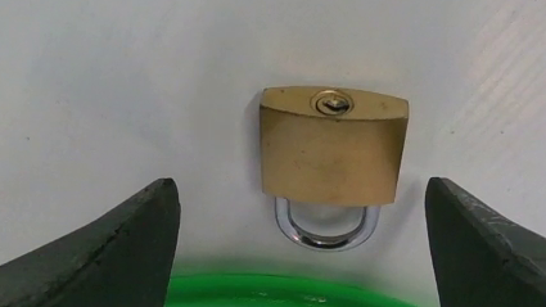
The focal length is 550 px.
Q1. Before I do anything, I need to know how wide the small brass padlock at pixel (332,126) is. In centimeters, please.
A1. It's about 3.6 cm across.

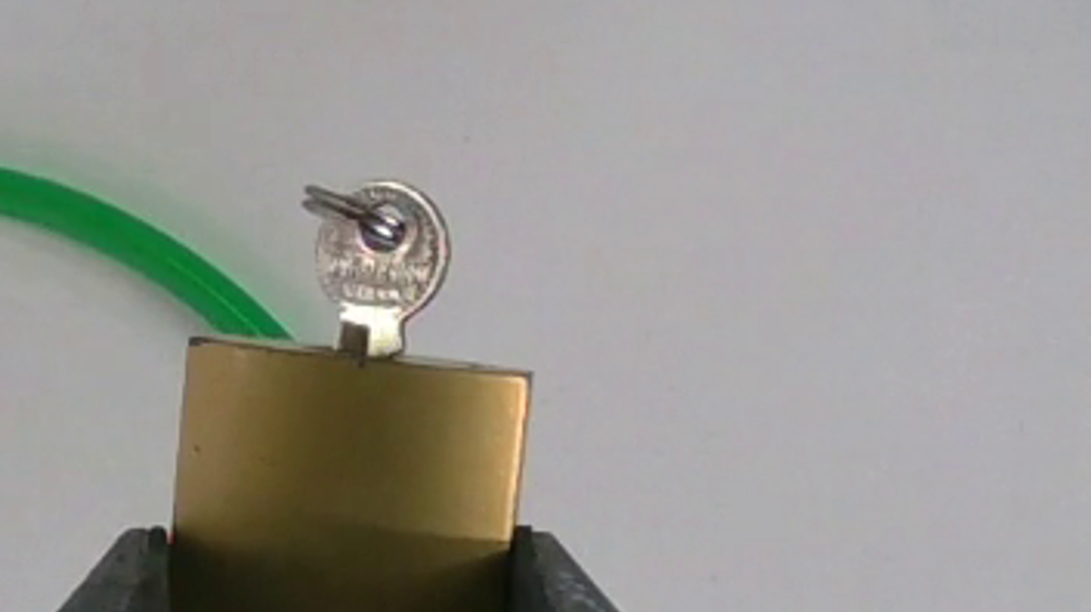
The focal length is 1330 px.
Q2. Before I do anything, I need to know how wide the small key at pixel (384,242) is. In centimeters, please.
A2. It's about 1.3 cm across.

